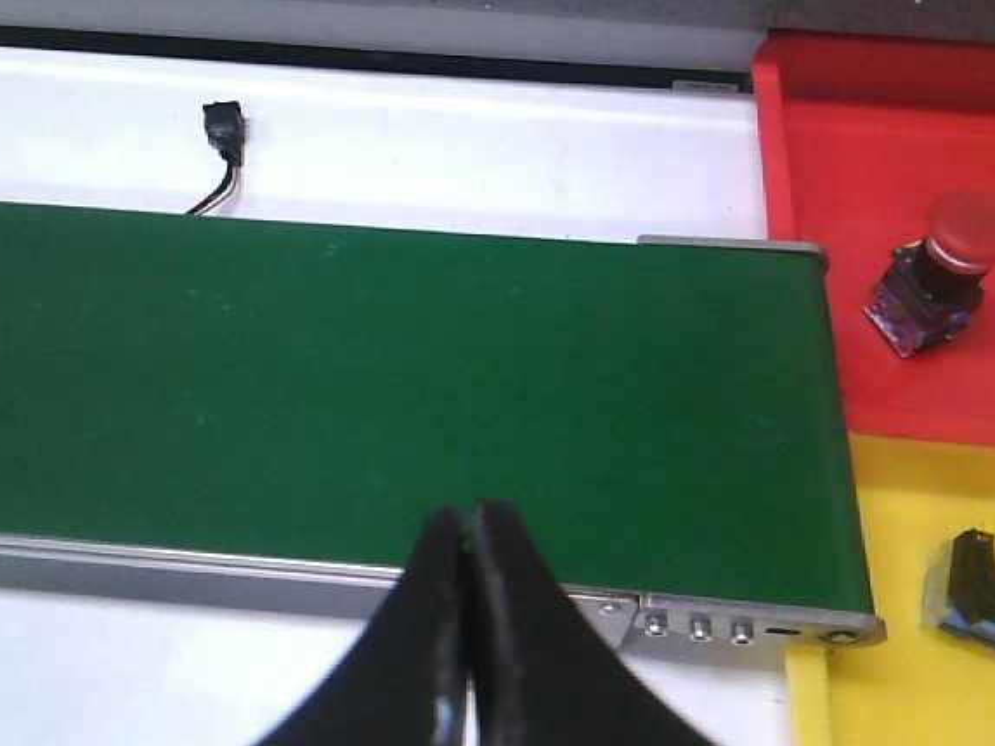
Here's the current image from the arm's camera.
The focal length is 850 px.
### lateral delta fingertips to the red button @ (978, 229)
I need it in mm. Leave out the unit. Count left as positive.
-203

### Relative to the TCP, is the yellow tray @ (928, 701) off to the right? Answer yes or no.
yes

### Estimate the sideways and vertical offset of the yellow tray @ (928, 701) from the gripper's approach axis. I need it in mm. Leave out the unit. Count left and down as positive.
(-171, 172)

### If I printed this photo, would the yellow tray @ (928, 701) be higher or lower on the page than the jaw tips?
lower

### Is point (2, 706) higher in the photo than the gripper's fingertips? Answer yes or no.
no

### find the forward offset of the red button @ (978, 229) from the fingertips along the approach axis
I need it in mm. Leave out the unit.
247

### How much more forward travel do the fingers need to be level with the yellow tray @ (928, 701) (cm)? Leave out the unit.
16.0

